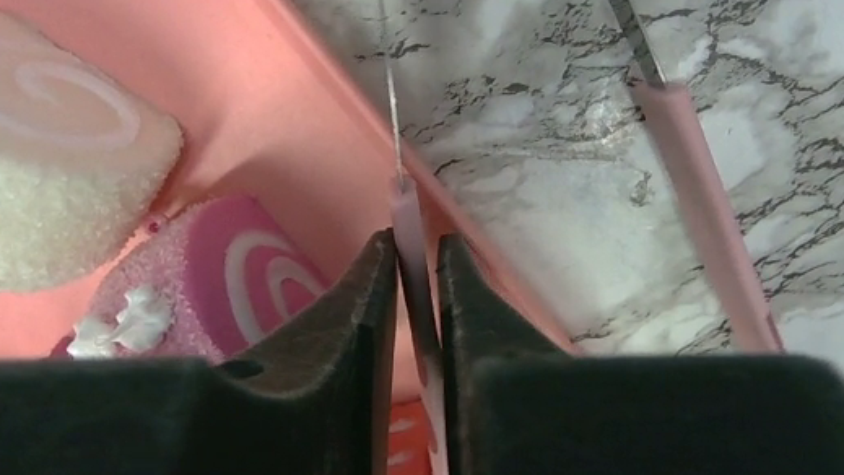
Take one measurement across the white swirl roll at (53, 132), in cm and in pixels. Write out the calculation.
True span ≈ 5.4 cm
Edges: (53, 44), (53, 285)
Span in pixels = 285 - 44 = 241 px
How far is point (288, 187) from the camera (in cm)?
16.0
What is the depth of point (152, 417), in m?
0.034
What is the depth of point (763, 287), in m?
0.167
